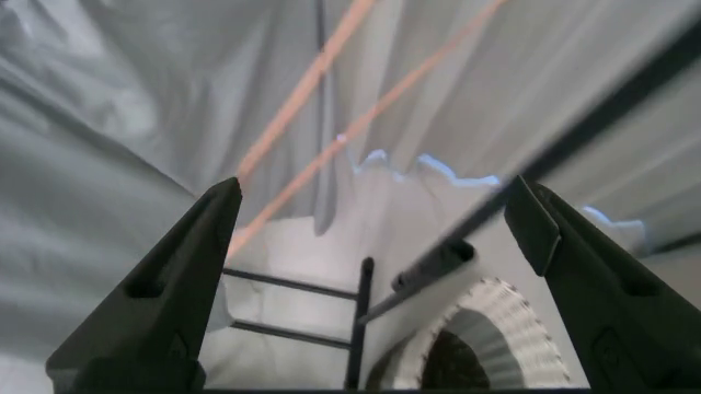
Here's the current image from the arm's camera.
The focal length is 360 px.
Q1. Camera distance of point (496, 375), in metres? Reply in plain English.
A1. The distance from the camera to point (496, 375) is 0.881 m.

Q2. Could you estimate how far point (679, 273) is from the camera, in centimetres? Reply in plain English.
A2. Relative to the camera, point (679, 273) sits at a depth of 110.5 cm.

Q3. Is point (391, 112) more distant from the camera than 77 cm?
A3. yes

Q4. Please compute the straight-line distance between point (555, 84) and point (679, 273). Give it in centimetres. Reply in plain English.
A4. The distance from point (555, 84) to point (679, 273) is 77.7 cm.

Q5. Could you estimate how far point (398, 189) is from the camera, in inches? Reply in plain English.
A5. In this image, the depth of point (398, 189) is roughly 51.8 in.

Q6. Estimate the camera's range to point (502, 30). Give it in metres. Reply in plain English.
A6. The z-distance from the camera to point (502, 30) is 0.791 m.

